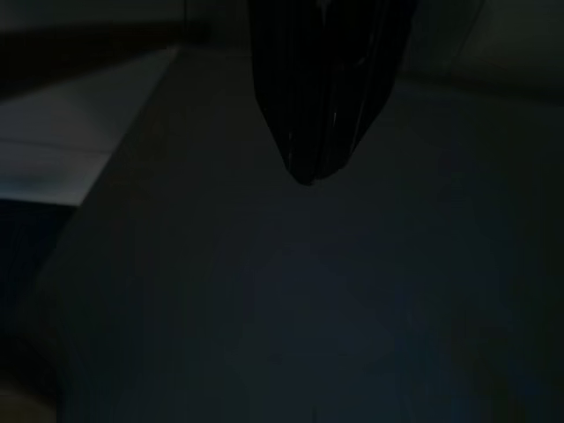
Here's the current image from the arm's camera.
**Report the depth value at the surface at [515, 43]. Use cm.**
86.3 cm

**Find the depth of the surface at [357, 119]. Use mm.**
80 mm

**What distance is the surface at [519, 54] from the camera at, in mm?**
877 mm

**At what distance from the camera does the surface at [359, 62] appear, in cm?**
7.0 cm

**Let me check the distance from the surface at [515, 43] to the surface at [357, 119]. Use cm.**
105.6 cm

